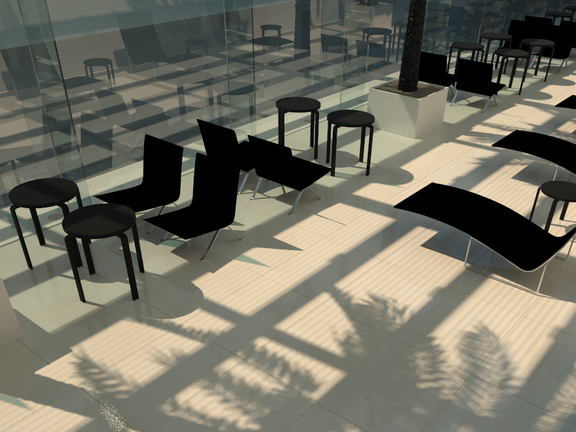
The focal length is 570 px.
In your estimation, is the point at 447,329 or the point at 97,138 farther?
the point at 97,138

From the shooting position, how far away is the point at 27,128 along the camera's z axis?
260 inches

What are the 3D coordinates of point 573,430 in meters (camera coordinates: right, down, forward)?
(2.23, 1.64, 4.15)

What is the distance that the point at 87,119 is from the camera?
7139 millimetres

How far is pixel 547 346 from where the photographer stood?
16.7ft

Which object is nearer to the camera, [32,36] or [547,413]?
[547,413]

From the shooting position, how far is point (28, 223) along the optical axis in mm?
6865

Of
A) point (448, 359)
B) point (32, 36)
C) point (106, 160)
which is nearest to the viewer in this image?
point (448, 359)

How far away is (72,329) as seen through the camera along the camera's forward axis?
17.3 feet

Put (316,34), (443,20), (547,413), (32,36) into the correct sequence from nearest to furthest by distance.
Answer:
1. (547,413)
2. (32,36)
3. (316,34)
4. (443,20)

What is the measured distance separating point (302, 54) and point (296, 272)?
15.9 ft

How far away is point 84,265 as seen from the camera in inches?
249

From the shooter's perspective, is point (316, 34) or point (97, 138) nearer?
point (97, 138)

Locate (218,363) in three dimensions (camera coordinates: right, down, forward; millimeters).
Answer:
(-610, 1277, 4860)

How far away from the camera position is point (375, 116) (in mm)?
10440

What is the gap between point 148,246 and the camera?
22.0 feet

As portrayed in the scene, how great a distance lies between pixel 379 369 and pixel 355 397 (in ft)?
1.36

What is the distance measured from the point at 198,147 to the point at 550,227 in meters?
4.95

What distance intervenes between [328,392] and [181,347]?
143cm

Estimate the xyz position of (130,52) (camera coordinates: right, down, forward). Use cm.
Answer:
(-189, -191, 738)

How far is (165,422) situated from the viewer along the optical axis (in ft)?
13.9

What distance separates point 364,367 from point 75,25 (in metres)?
4.88

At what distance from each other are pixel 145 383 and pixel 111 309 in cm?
119
